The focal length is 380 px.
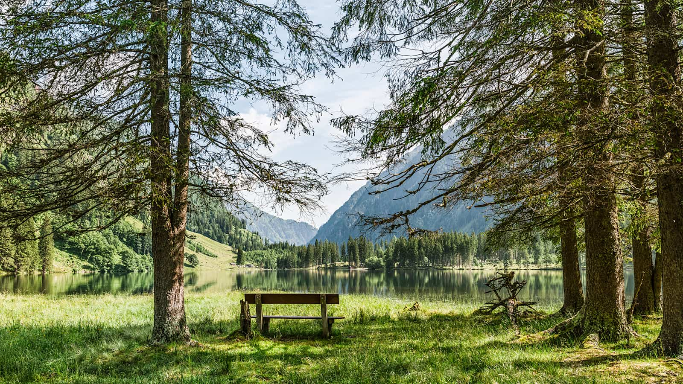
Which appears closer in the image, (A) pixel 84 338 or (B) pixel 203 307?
(A) pixel 84 338

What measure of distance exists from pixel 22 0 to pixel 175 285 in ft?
18.4

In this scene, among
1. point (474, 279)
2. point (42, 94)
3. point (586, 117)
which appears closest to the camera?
point (586, 117)

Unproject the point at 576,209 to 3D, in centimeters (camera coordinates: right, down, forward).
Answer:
(504, 38, 805)

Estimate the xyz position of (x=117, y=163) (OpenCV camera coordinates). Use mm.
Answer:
(-3722, -471, 6223)

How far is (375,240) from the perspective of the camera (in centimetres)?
648

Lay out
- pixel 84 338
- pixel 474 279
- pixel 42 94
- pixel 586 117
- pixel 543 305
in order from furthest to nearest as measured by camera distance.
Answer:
pixel 474 279 > pixel 543 305 > pixel 84 338 > pixel 42 94 > pixel 586 117

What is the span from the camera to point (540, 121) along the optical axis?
4.77 m

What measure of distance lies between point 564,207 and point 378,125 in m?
3.71

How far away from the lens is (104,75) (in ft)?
21.1

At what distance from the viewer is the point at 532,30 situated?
451 cm

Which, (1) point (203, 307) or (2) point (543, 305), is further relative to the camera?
(2) point (543, 305)

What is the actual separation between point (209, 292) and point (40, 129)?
22.3 meters

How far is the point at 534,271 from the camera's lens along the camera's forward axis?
76.8 m

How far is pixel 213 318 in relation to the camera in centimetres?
1062

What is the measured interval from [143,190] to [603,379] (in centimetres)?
658

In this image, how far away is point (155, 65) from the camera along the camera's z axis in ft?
24.0

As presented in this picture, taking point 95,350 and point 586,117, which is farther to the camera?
point 95,350

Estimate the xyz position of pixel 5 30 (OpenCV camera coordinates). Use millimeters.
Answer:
(-5137, -2466, 5738)

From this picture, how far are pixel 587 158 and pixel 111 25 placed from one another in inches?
282

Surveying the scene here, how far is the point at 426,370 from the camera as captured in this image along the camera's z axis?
521cm

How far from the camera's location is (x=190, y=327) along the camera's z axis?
895 cm

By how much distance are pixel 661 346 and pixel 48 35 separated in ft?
34.0
